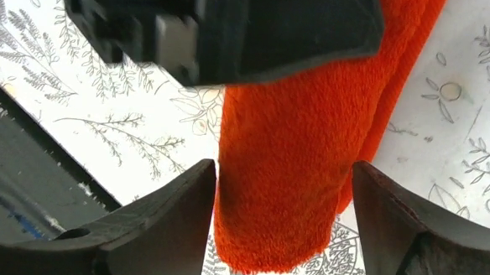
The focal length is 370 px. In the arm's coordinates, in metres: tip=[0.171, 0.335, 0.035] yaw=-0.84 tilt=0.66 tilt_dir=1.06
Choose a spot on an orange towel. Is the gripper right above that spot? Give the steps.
Orange towel: pixel (304, 121)
Where the gripper would land: (283, 166)
Error right in the image ≈ 0.011 m
Error up in the image ≈ 0.023 m
Image right, in the arm's axes = (cos(yaw), sin(yaw)) = (cos(-0.84), sin(-0.84)) = (0.667, -0.745)
Image up, in the arm's axes = (-sin(yaw), cos(yaw)) = (0.745, 0.667)
Move = error right × image right + error up × image up = 0.011 × (0.667, -0.745) + 0.023 × (0.745, 0.667) = (0.024, 0.007) m
New position = tip + move = (0.171, 0.335) + (0.024, 0.007) = (0.195, 0.342) m
Distance to move = √(0.024² + 0.007²) = 0.025 m
Lined up (within 0.02 m)? 0.025 ≥ 0.02, so no
